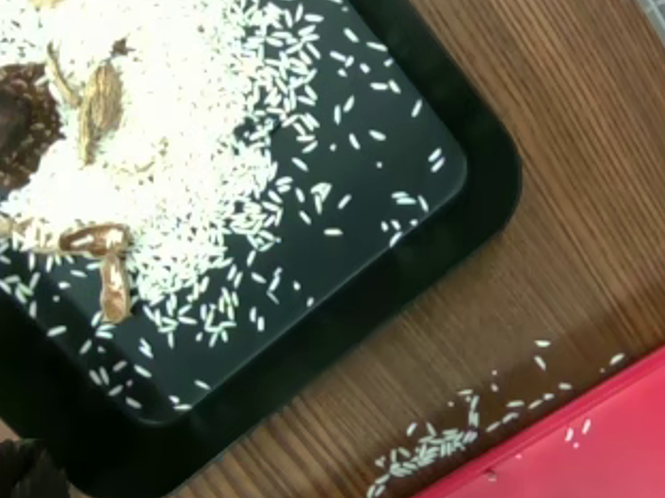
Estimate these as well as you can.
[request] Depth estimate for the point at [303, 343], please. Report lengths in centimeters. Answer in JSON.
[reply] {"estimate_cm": 27.1}
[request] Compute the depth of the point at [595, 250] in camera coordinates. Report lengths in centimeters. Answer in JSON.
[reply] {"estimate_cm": 26.8}
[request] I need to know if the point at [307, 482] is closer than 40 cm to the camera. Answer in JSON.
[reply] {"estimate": true}
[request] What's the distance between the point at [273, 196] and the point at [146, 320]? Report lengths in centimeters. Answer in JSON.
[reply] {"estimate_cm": 6.9}
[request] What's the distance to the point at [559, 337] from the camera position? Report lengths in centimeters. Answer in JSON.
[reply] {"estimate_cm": 27.6}
